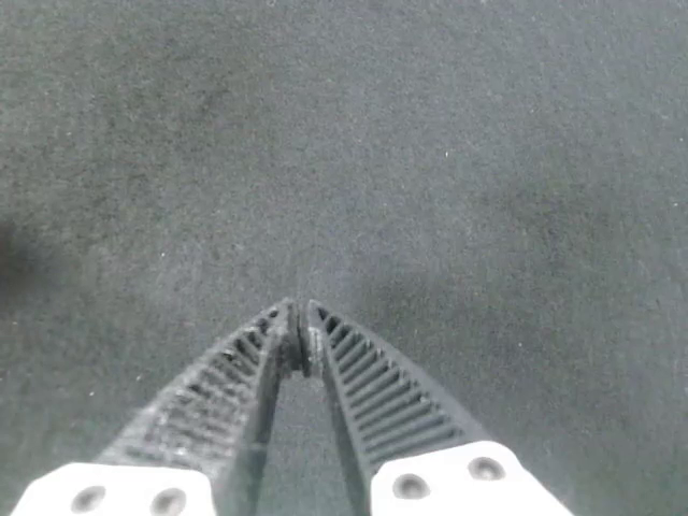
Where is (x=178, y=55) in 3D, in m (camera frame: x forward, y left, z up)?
(0.202, 0.065, 0.081)

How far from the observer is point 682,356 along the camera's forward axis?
0.18m

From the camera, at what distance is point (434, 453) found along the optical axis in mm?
82

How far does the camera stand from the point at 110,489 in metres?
0.07

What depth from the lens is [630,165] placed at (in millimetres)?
208

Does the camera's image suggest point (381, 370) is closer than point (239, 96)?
Yes

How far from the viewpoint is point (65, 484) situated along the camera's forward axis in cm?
7.3

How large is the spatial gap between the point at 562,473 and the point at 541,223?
92mm

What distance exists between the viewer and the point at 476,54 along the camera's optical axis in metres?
0.22

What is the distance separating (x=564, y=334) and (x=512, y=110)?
0.316 ft

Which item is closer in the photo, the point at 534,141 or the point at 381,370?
the point at 381,370

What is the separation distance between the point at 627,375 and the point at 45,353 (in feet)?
0.67

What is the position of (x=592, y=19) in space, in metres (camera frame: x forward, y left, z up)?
(0.231, -0.121, 0.110)

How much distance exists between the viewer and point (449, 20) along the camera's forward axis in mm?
222

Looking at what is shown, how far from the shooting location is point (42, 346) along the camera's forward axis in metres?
0.16

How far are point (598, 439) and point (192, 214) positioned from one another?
16.6cm

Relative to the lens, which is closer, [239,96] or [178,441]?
[178,441]

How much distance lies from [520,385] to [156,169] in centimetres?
15.6

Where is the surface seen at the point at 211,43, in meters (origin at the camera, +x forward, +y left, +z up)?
(0.205, 0.053, 0.087)

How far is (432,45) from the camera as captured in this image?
0.22 m

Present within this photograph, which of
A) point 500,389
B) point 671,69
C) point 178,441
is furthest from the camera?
point 671,69

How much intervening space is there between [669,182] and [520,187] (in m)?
0.07

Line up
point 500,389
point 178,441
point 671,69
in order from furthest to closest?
1. point 671,69
2. point 500,389
3. point 178,441
